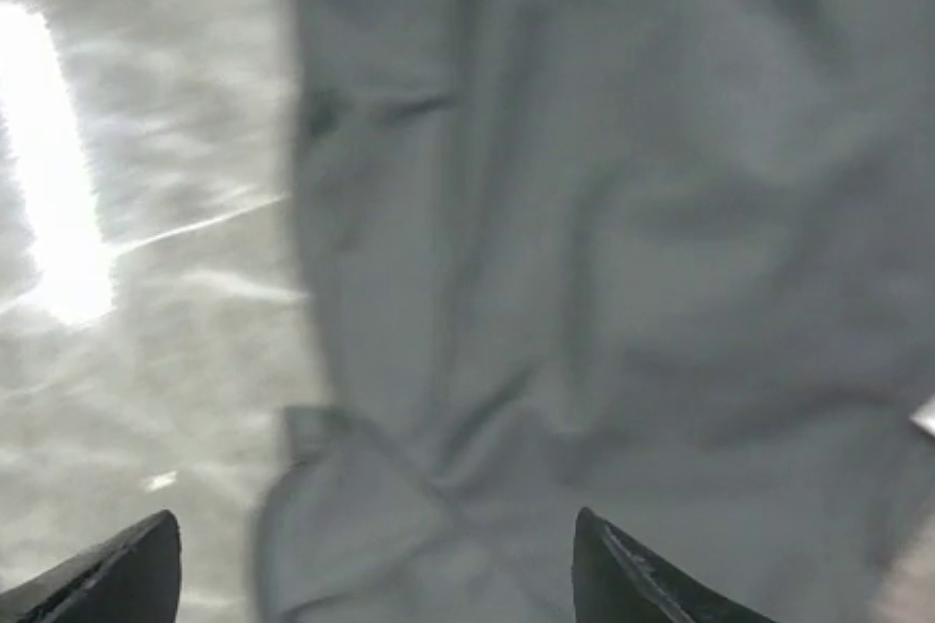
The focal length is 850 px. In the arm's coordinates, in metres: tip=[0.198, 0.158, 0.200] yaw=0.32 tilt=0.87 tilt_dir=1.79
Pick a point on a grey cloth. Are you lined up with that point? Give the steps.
Grey cloth: pixel (668, 200)
Spot straight below the gripper: (342, 469)
Gap right in the picture: about 0.135 m
Gap up in the picture: about 0.110 m
Picture right, in the arm's axes = (cos(yaw), sin(yaw)) = (cos(0.32), sin(0.32)) = (0.949, 0.315)
Picture up, in the arm's axes = (-sin(yaw), cos(yaw)) = (-0.315, 0.949)
Move = gap right * picture right + gap up * picture up = 0.135 * (0.949, 0.315) + 0.110 * (-0.315, 0.949) = (0.093, 0.147) m
New position = tip + move = (0.198, 0.158) + (0.093, 0.147) = (0.291, 0.305) m
Distance to move = sqrt(0.093^2 + 0.147^2) = 0.174 m
Lined up (within 0.02 m)? 0.174 >= 0.02, so no
